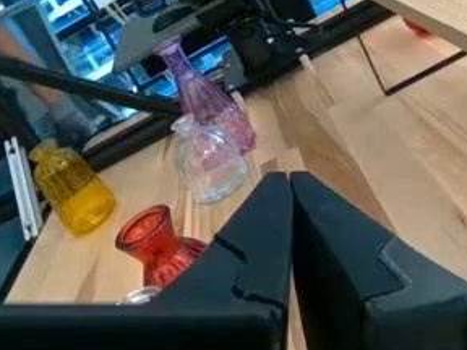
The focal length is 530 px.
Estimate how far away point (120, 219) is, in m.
0.604
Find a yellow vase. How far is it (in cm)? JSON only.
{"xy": [80, 198], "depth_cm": 60.9}
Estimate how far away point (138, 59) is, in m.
1.083
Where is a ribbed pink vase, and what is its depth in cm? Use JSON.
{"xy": [206, 102], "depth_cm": 55.8}
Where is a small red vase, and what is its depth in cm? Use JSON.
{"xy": [167, 253], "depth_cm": 31.1}
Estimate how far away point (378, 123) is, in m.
0.497
